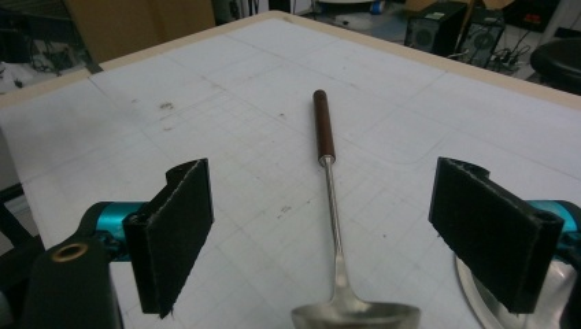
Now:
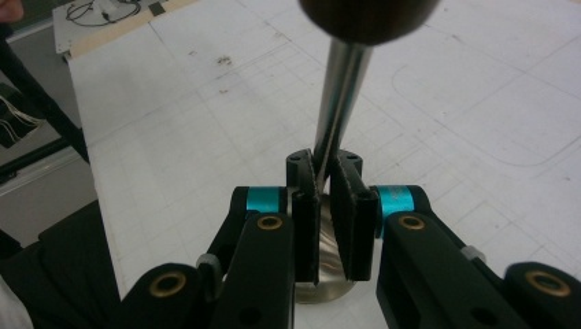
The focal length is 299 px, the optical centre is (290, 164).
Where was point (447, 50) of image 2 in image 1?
[347, 93]
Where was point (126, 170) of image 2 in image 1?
[70, 199]
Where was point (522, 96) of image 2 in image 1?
[401, 121]
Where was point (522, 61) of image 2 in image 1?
[398, 99]
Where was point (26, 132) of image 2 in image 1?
out of view
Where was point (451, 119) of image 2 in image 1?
[355, 138]
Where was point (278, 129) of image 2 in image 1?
[220, 154]
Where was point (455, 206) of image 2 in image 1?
[364, 194]
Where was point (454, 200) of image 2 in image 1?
[363, 190]
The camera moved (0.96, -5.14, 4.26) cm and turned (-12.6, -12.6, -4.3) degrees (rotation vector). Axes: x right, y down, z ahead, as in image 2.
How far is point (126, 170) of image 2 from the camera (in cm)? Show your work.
In image 1: (70, 199)
Lens distortion: small
Corrected for the turn = (70, 199) rotated by (12.6, 12.6, 4.3) degrees = (159, 120)
Disparity in y = 120 - 170 = -50 px
Pixels from centre = 120 - 164 = -44 px
Depth = (focal length * move down - pixels from centre * move ahead) / disparity = (299 * (-5.14) - (-44) * 4.26) / (-50) = (-1536.86 - (-187.44)) / (-50) = -1349.42 / (-50) = 27.0 cm
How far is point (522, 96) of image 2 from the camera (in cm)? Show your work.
In image 1: (401, 121)
Lens distortion: small
Corrected for the turn = (401, 121) rotated by (12.6, 12.6, 4.3) degrees = (500, 53)
Disparity in y = 53 - 96 = -43 px
Pixels from centre = 53 - 164 = -111 px
Depth = (focal length * move down - pixels from centre * move ahead) / disparity = (299 * (-5.14) - (-111) * 4.26) / (-43) = (-1536.86 - (-472.86)) / (-43) = -1064 / (-43) = 24.7 cm
